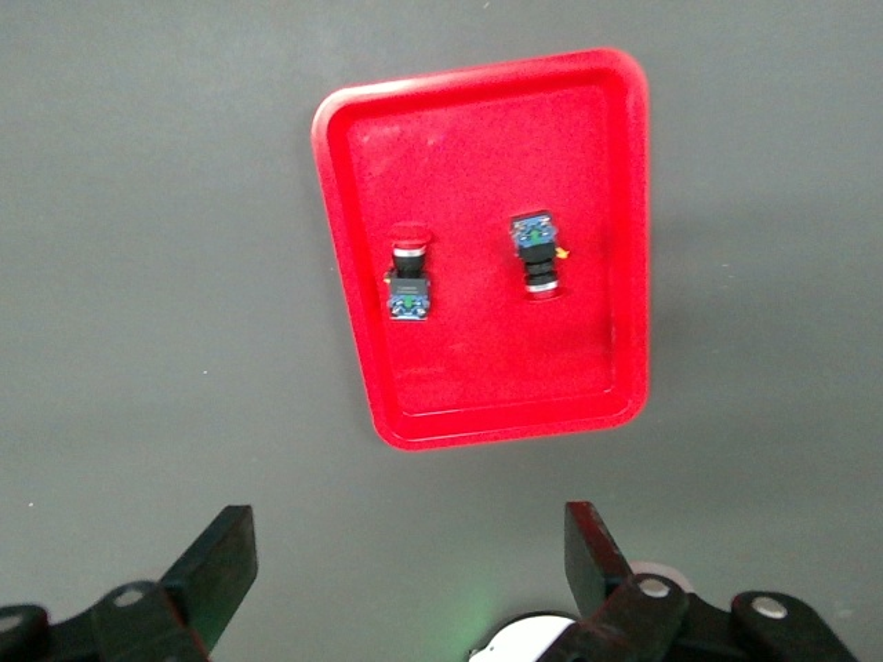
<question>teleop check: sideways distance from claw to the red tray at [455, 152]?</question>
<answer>right 1.8cm</answer>
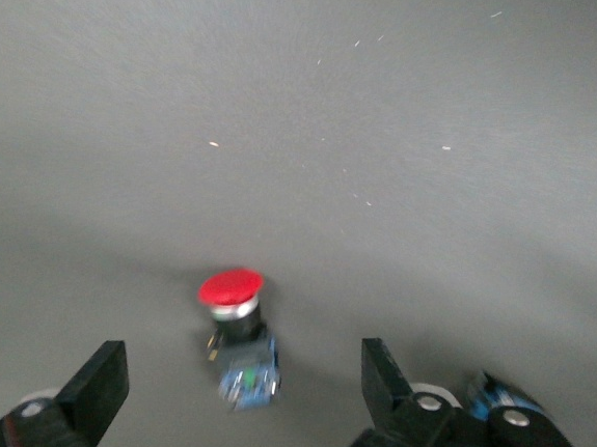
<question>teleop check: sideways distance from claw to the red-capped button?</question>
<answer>left 1.4cm</answer>
